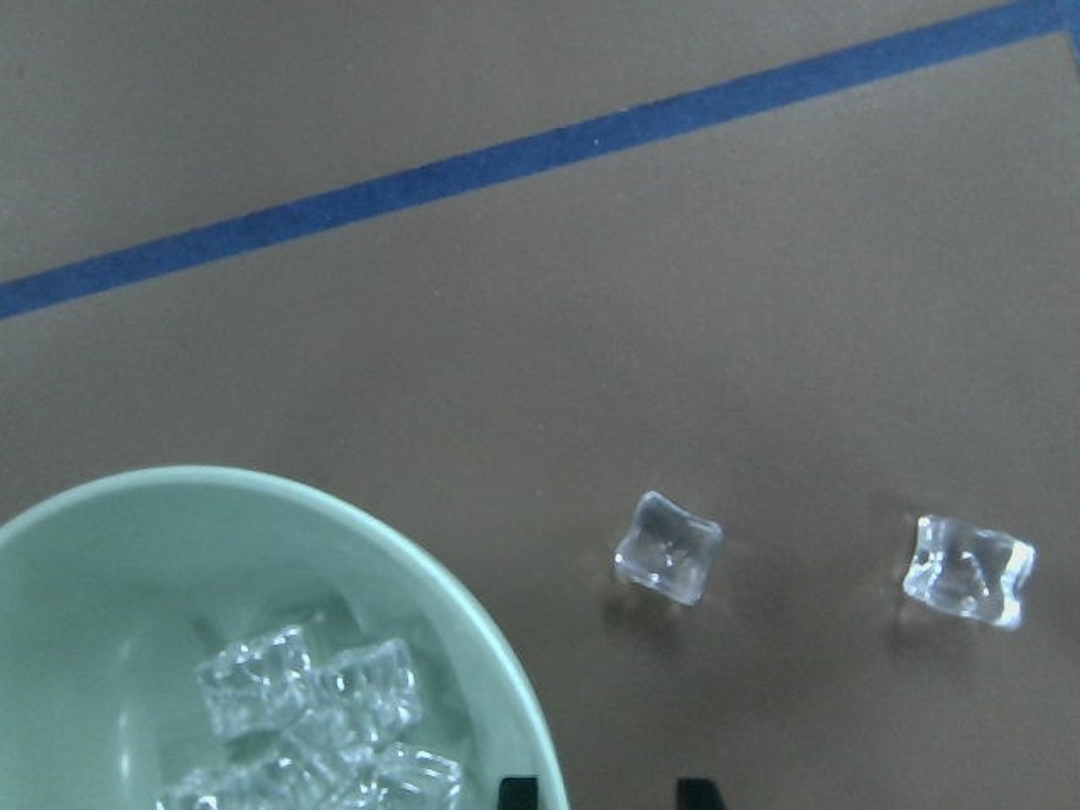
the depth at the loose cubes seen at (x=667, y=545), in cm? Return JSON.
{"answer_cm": 17.8}
